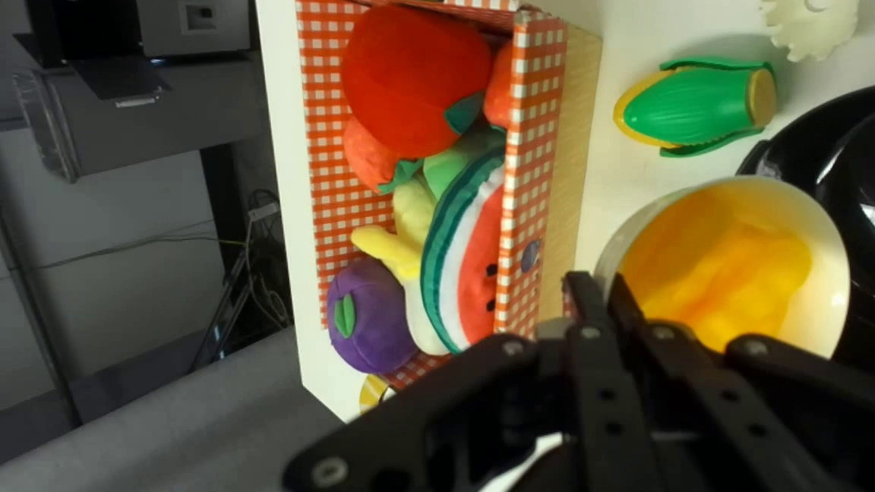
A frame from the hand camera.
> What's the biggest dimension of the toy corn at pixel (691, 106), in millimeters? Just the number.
76
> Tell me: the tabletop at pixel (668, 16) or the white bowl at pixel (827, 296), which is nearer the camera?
white bowl
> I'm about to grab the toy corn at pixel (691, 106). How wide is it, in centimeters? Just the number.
4.6
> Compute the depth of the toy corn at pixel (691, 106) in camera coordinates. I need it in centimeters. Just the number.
25.9
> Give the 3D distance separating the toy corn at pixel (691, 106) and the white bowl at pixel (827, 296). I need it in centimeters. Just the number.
11.0
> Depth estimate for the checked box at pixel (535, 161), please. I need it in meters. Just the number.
0.285
